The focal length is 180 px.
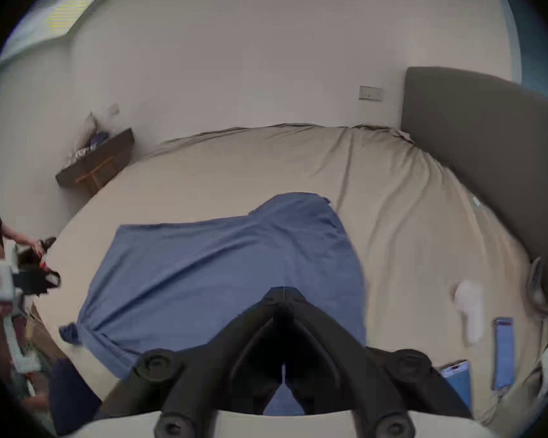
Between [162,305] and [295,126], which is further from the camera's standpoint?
[295,126]

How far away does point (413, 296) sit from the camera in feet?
0.83

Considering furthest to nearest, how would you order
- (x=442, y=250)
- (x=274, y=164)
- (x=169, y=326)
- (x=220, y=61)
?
(x=220, y=61)
(x=274, y=164)
(x=442, y=250)
(x=169, y=326)

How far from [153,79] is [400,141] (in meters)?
1.83

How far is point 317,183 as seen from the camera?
555mm

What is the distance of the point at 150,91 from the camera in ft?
3.34

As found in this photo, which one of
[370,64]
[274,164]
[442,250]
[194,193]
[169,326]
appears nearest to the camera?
[169,326]

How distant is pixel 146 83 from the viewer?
963 mm

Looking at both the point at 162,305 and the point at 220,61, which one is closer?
the point at 162,305

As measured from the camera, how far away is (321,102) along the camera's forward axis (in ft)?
3.37

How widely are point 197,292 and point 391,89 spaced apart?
1.49 metres

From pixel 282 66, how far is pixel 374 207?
1.07m

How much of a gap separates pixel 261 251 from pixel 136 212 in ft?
1.69

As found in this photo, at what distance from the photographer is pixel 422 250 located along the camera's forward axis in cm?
31.9

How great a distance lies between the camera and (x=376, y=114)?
3.291 feet

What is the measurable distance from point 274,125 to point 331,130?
40.9cm

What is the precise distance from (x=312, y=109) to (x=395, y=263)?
1.12 meters

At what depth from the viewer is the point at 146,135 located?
4.215 feet

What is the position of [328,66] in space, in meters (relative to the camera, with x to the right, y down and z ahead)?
(0.330, -0.963, 0.852)

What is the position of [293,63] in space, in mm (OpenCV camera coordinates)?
(110, -979, 873)

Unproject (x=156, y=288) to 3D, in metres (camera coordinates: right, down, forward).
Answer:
(-0.251, 0.148, 0.320)

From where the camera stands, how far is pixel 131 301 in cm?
29.7

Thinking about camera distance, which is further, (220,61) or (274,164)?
(220,61)
